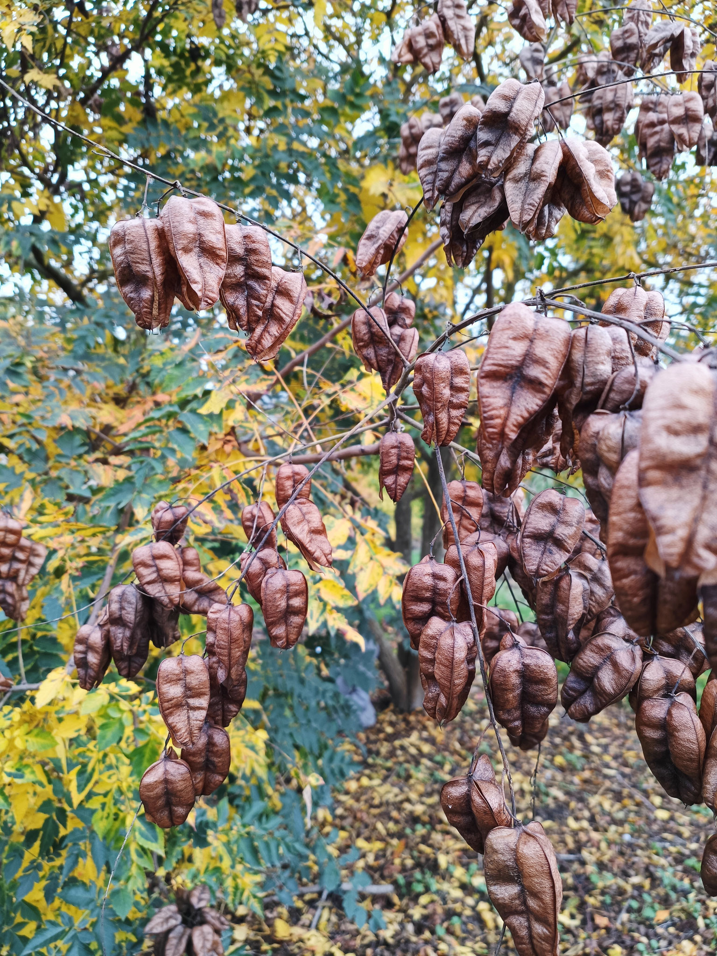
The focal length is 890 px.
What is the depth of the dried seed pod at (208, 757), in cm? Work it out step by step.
Opposite edges: (205, 720), (205, 794)
True size ≈ 3.5 cm
Size in the image = 794 − 720 = 74 px
Distance from the camera = focal length × true size / size in the image = 890 × 3.5 / 74 = 42.1 cm
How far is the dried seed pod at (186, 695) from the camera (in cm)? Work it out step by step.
Opposite edges: (182, 653), (182, 747)
True size ≈ 4.3 cm
Size in the image = 747 − 653 = 94 px
Distance from the camera = focal length × true size / size in the image = 890 × 4.3 / 94 = 40.7 cm
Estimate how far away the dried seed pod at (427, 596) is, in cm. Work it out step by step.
Opposite edges: (417, 563), (417, 648)
True size ≈ 3.9 cm
Size in the image = 648 − 563 = 85 px
Distance from the camera = focal length × true size / size in the image = 890 × 3.9 / 85 = 40.8 cm
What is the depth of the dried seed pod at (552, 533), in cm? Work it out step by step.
Opposite edges: (547, 489), (546, 575)
True size ≈ 3.9 cm
Size in the image = √((547 − 546)² + (575 − 489)²) = 86 px
Distance from the camera = focal length × true size / size in the image = 890 × 3.9 / 86 = 40.4 cm
